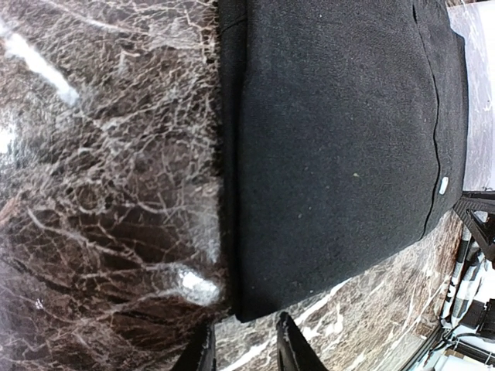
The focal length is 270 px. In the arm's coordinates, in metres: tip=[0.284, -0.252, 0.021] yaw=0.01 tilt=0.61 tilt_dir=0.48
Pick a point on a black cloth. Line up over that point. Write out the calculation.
Black cloth: pixel (344, 93)
Where the gripper would land: (241, 321)
Gap right in the image ≈ 0.049 m
Gap up in the image ≈ 0.090 m
Image right, in the arm's axes = (cos(yaw), sin(yaw)) = (cos(0.01), sin(0.01)) = (1.000, 0.010)
Image up, in the arm's axes = (-sin(yaw), cos(yaw)) = (-0.010, 1.000)
Move = gap right × image right + gap up × image up = 0.049 × (1.000, 0.010) + 0.090 × (-0.010, 1.000) = (0.048, 0.090) m
New position = tip + move = (0.284, -0.252) + (0.048, 0.090) = (0.332, -0.162) m
Length of the move = √(0.048² + 0.090²) = 0.102 m
Lined up already (within 0.02 m)? 0.102 ≥ 0.02, so no
